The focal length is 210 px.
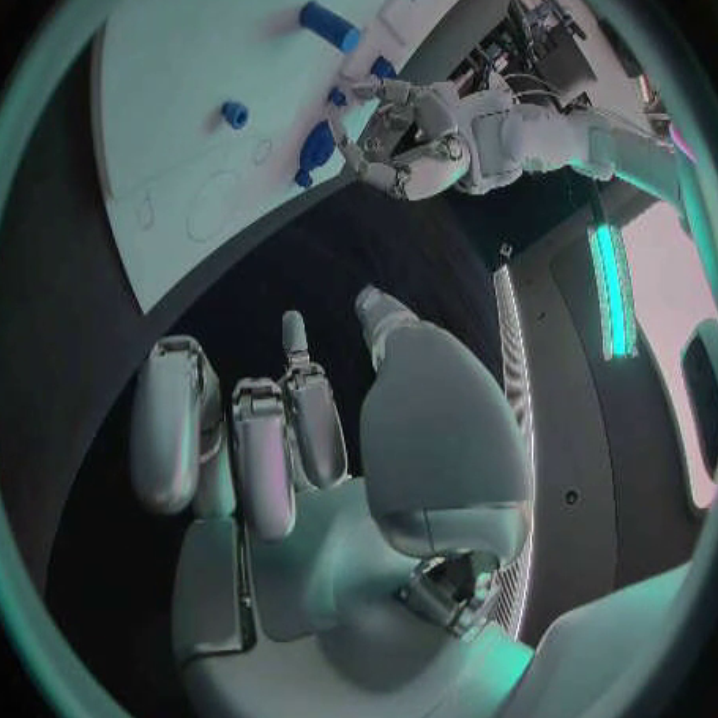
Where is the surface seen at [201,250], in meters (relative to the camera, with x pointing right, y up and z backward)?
(-0.154, 0.086, -0.165)

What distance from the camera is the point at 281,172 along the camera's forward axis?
0.201 m

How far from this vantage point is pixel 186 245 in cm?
14.1

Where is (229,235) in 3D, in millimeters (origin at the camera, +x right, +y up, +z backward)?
(-143, 110, -196)

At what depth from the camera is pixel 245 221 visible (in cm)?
20.7

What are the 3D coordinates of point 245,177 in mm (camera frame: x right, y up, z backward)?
(-106, 137, -155)

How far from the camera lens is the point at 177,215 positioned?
11.1 cm

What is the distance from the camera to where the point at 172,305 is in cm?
17.7

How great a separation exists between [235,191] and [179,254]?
7.1 cm

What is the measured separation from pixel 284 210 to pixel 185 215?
203mm

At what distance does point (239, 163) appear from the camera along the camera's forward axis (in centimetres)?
13.5

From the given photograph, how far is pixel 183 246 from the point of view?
13.9cm

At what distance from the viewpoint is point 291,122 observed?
0.146 metres

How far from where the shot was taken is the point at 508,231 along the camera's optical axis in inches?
80.97
